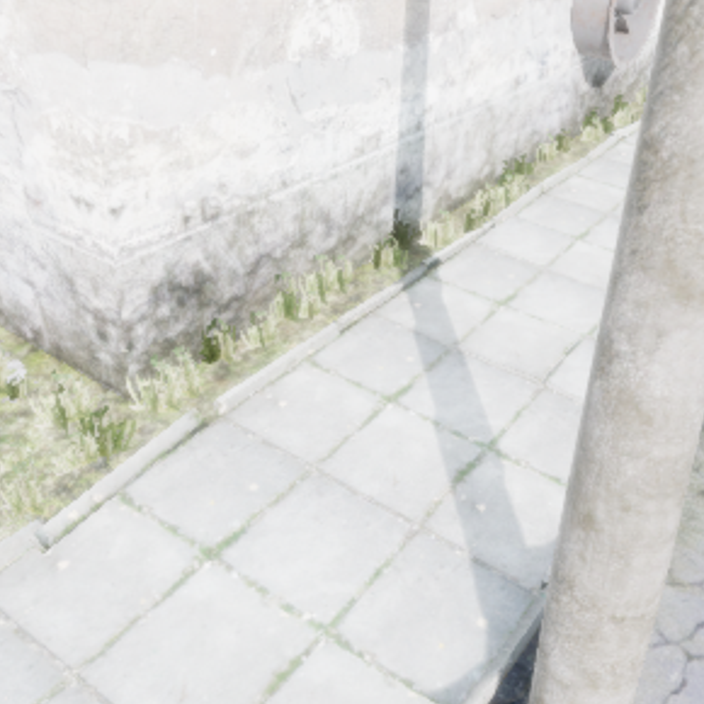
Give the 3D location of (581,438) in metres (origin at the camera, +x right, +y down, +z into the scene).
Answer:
(0.96, 0.35, 3.22)

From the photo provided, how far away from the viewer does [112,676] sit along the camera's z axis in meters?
5.20

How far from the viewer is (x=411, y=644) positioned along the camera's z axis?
17.1 feet

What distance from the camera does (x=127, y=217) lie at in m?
6.25

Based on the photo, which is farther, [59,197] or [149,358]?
[149,358]

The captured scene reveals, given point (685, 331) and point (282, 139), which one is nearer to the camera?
point (685, 331)

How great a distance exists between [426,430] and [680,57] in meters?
4.88

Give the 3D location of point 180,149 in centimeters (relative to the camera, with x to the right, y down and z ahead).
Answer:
(-133, -165, 635)

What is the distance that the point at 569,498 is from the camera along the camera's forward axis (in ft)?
11.2

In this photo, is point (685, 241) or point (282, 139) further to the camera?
point (282, 139)

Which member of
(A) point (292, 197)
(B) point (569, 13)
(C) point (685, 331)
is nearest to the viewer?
(C) point (685, 331)

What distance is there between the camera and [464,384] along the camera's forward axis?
7255mm

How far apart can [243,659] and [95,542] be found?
143cm

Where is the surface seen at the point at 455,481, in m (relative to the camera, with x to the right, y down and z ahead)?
(0.84, 0.98, 6.30)

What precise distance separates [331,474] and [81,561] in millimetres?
1732

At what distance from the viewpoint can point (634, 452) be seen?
2.98 m

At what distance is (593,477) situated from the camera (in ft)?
10.4

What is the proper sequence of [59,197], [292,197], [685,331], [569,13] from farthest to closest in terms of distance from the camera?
[569,13], [292,197], [59,197], [685,331]

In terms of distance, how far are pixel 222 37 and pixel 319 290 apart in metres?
2.98

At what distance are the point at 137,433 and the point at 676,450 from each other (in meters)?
4.88

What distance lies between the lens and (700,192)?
2323 millimetres

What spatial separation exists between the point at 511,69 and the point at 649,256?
8355 mm

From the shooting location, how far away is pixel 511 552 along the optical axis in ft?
18.8
